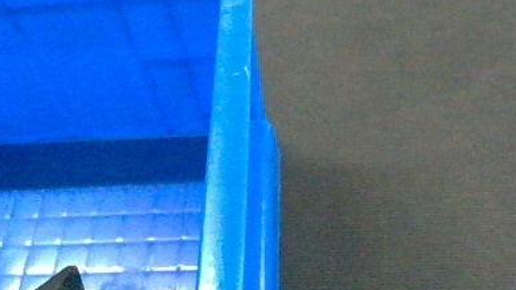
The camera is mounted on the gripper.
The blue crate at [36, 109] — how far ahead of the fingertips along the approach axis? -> about 10.7 in
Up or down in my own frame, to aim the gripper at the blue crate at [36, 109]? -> down
